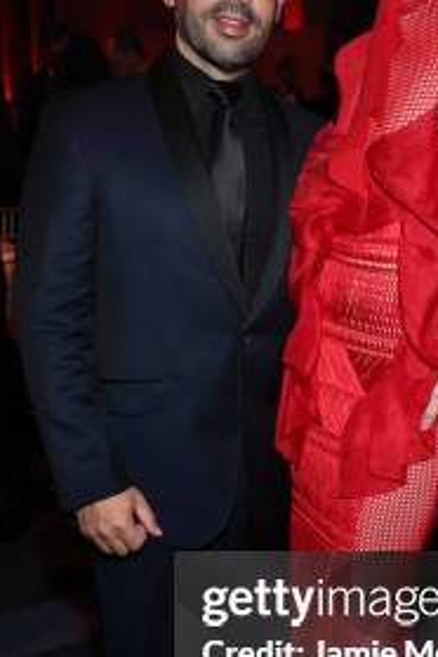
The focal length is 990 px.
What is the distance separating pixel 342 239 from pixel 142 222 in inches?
12.7

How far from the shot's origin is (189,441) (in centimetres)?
169

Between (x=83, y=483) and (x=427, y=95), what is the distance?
820mm

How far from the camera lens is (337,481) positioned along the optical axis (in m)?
1.66

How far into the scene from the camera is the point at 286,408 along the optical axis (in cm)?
173

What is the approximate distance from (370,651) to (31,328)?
796 mm

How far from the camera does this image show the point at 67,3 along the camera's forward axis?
1570 cm

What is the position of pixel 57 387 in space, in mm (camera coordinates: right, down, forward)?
(-261, 97, 1635)

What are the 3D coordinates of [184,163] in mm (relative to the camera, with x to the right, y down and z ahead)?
(-53, -265, 1633)

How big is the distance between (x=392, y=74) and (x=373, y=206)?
209 millimetres

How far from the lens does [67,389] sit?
1641 mm

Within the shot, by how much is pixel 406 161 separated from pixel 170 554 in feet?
2.57

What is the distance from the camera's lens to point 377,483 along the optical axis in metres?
1.60

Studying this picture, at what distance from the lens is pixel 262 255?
5.58ft

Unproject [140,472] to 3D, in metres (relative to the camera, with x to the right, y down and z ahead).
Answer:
(-0.13, 0.25, 1.70)

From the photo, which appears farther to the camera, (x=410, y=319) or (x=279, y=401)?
(x=279, y=401)

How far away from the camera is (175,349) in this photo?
1.65 meters

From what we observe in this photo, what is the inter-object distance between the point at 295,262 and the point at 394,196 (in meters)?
0.26

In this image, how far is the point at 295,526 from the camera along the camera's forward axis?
183 cm
